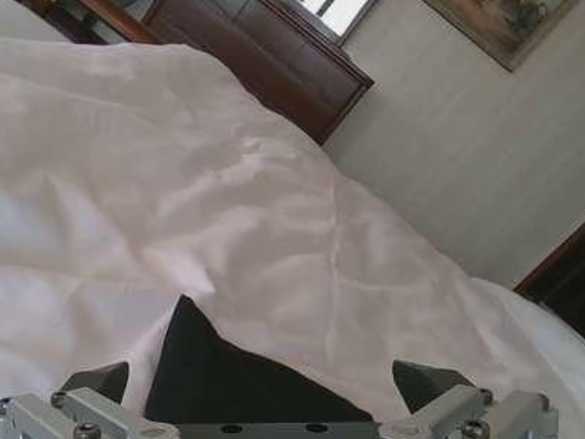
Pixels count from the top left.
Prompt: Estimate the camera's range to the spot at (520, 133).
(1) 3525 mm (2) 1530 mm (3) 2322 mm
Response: 1

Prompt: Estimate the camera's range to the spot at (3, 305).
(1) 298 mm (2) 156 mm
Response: 1

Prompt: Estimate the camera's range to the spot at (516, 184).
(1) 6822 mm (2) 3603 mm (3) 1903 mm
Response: 2

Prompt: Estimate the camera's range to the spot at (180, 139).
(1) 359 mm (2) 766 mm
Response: 2

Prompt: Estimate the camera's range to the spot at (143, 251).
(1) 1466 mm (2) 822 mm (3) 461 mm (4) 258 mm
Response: 3

